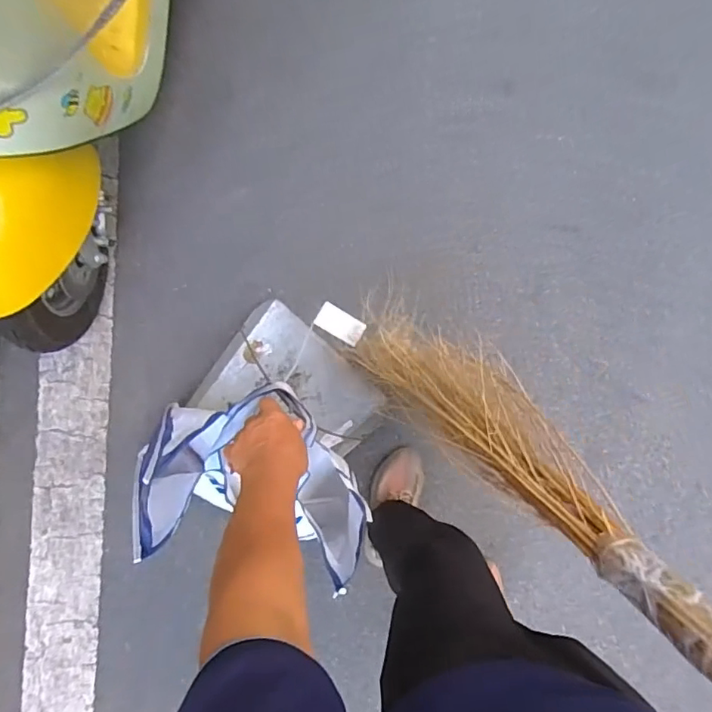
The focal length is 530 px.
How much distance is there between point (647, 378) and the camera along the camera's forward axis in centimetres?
131.9

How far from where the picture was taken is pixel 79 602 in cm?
126.7

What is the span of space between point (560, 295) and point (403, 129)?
54.3 cm

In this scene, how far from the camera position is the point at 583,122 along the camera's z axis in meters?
1.260

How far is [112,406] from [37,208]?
576mm

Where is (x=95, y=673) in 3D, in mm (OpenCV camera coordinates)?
(-620, 757, 1254)

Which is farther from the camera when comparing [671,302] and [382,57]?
[671,302]

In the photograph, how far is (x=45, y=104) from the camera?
2.113 ft

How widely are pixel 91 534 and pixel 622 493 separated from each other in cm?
129.6

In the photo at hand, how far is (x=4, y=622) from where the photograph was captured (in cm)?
131.1

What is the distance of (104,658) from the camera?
1258 millimetres

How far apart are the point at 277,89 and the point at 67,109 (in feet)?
1.854

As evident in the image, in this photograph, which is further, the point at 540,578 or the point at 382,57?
the point at 540,578

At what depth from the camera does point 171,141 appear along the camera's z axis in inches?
45.60

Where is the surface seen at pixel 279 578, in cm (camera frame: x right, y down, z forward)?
(-5.2, 15.2, 35.9)

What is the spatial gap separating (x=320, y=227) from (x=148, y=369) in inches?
20.57

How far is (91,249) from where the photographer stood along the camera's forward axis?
3.307 ft

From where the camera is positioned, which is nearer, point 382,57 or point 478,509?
point 382,57

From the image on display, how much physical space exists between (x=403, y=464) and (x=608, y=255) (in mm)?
721

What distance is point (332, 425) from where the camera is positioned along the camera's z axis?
123.1cm

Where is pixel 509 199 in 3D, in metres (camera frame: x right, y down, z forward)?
(0.366, -0.375, 1.258)
